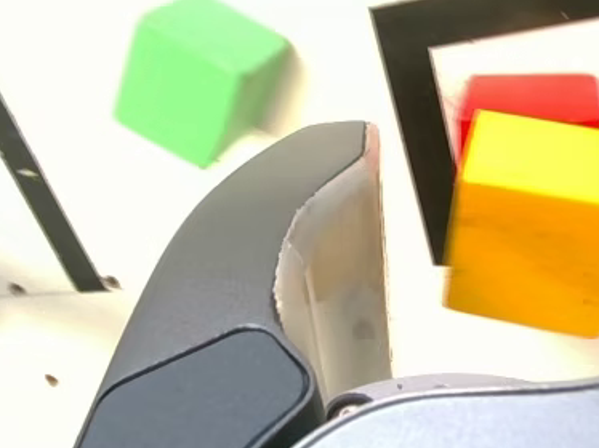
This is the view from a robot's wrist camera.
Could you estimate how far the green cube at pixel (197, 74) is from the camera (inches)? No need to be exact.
8 inches
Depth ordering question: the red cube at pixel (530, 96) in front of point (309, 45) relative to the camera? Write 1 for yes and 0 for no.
1
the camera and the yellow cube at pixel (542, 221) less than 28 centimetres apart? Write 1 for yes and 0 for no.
1
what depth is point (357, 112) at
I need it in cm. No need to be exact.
23 centimetres
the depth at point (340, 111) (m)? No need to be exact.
0.23 metres
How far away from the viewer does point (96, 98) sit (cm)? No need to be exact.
27 centimetres
